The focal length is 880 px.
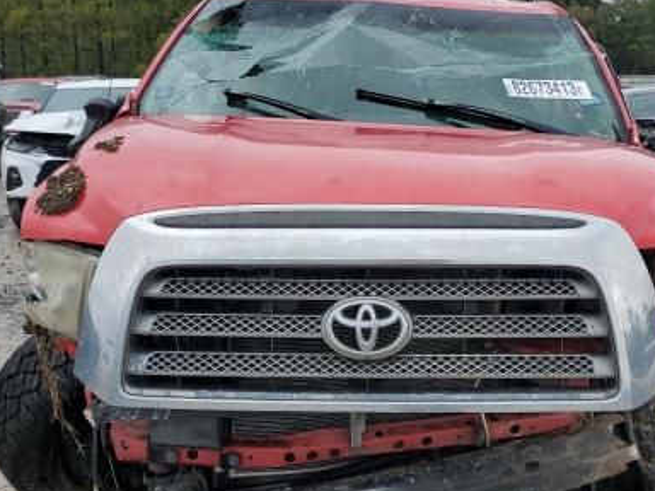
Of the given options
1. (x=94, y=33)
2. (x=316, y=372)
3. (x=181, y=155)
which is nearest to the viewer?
(x=316, y=372)

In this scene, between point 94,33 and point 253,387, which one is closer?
point 253,387

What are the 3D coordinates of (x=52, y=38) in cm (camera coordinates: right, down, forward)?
(-1412, -1063, 4665)

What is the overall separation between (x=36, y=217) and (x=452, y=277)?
1.24 meters

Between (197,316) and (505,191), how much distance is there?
908mm

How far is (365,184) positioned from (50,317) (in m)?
0.96

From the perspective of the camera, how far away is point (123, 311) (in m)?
2.28

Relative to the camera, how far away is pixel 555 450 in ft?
8.17

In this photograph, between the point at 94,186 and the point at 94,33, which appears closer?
the point at 94,186

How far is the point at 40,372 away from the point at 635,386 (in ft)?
6.26

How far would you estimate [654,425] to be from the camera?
9.22 ft

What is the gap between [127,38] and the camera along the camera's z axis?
4423cm

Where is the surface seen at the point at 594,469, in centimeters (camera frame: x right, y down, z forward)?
(78, 65, 250)

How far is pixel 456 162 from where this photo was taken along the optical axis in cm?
266

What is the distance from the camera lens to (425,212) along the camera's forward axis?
2.32 metres

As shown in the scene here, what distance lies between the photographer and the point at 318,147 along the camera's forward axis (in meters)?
2.79

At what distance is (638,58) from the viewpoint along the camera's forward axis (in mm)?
69825

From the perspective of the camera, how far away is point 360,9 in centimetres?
409

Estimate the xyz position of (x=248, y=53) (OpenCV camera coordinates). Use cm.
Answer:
(-34, -83, 386)

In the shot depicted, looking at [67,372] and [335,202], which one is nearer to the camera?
[335,202]

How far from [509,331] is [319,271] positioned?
523 mm

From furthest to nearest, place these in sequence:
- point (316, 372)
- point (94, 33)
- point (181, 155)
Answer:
point (94, 33), point (181, 155), point (316, 372)

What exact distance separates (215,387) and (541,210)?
992 mm
